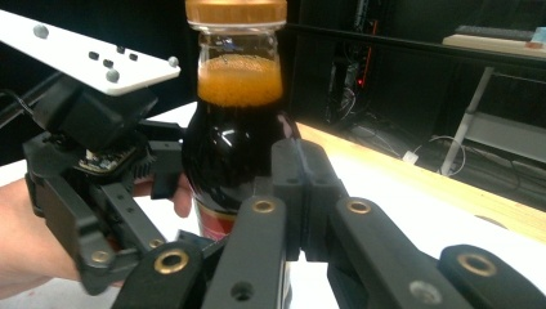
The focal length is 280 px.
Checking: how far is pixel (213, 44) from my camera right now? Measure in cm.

11.3 cm

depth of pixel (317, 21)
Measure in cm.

145.8 cm

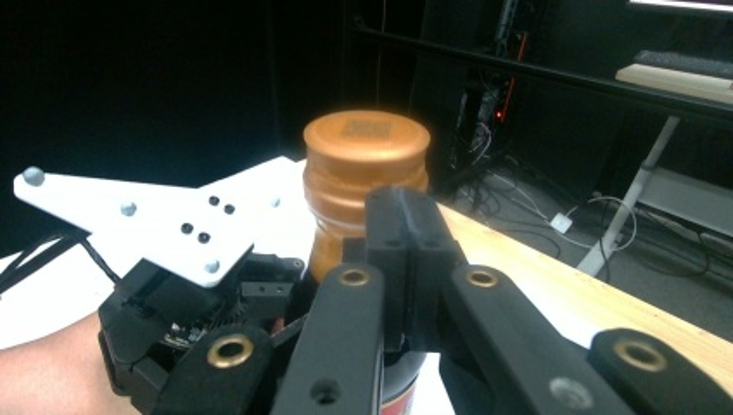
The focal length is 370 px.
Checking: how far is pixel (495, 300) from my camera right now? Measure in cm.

6.2 cm

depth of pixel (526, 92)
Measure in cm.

177.5 cm

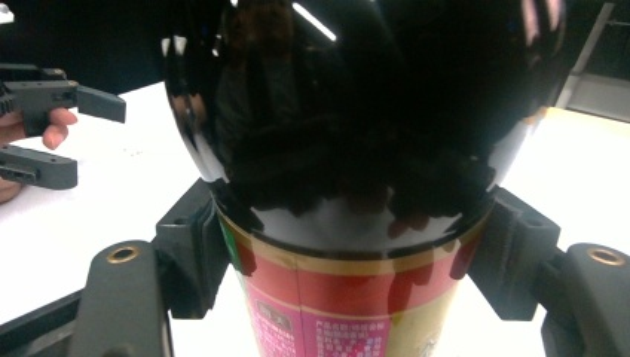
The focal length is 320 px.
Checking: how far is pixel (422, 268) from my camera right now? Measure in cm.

6.2 cm

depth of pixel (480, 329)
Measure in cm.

17.1 cm

